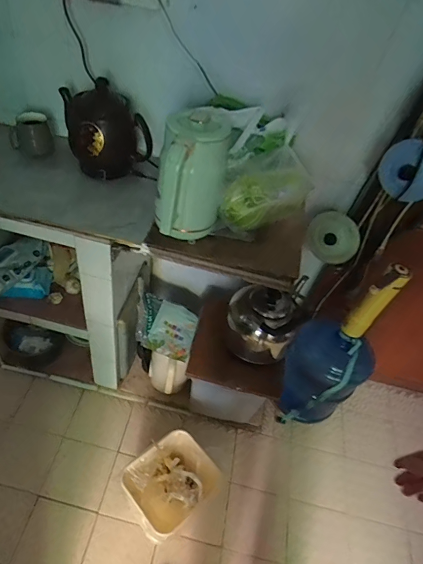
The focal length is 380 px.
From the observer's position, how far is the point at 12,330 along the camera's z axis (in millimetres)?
1320

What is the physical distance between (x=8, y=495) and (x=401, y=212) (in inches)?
55.56

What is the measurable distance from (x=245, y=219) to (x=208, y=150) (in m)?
0.19

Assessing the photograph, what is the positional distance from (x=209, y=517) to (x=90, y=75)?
1.32m

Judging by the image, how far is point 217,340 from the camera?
51.76 inches

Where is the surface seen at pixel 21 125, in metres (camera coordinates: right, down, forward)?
(-0.517, -0.420, 1.035)

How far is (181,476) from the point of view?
1010mm

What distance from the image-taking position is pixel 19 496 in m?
1.09

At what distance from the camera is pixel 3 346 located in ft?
4.29

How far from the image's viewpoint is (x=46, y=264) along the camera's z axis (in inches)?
49.85

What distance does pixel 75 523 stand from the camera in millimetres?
1069

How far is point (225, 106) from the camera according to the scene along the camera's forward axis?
39.02 inches

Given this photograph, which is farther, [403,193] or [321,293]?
[321,293]

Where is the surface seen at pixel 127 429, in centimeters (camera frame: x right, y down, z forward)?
(-30.5, 53.8, 131.2)

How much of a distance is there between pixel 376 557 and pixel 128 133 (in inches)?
56.91

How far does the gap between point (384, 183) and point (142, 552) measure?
1233 millimetres

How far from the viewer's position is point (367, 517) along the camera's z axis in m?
1.24

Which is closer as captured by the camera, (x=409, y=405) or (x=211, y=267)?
(x=211, y=267)

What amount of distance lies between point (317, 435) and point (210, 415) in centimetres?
41.1

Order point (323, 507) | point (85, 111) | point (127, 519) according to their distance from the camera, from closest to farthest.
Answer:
point (85, 111)
point (127, 519)
point (323, 507)

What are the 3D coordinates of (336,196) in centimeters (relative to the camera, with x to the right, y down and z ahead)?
(37.1, -25.0, 122.4)

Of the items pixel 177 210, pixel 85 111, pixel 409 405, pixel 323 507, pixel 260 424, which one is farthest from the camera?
pixel 409 405

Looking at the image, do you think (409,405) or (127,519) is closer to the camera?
(127,519)
